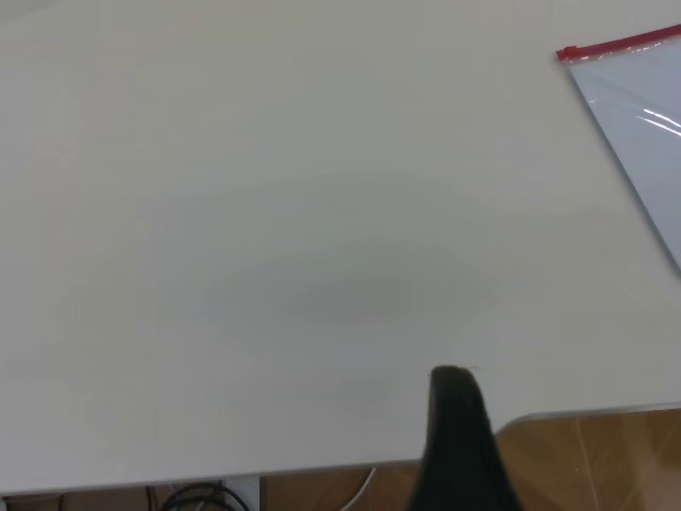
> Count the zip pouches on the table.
One
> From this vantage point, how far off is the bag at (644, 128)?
22.3 inches
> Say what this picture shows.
A white table seen from above, nearly bare except for a red-edged zip pouch partly in view at the right.
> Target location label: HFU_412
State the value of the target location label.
HFU_412
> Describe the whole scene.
A mostly empty white tabletop fills the view, with part of a clear pouch with a red zip edge at the upper right. A dark, blurry finger-like shape pokes in from the bottom. Below the table's edge, a brown floor and some cables can be seen.
